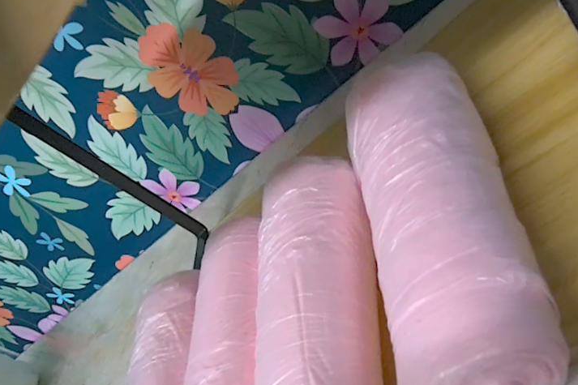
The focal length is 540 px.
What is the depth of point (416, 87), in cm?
21.3
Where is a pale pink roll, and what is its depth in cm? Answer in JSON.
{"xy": [481, 357], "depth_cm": 14.8}
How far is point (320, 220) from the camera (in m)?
0.229
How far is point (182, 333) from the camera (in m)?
0.285
